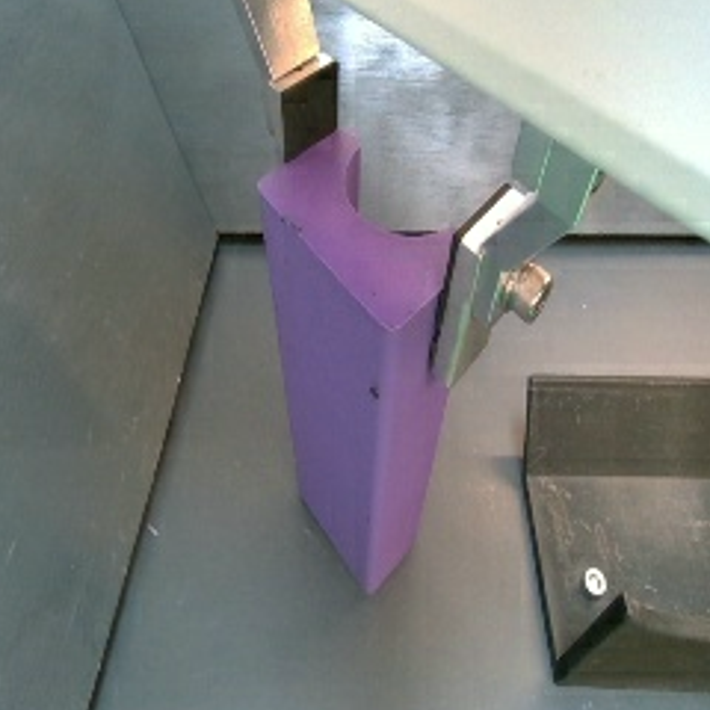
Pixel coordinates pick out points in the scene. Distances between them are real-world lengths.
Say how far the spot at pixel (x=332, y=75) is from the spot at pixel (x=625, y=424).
20.0 centimeters
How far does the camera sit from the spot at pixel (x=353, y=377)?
15.0 centimeters
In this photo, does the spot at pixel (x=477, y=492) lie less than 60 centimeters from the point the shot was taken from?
yep
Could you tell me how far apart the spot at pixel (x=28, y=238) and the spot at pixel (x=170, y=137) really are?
13.0 centimeters
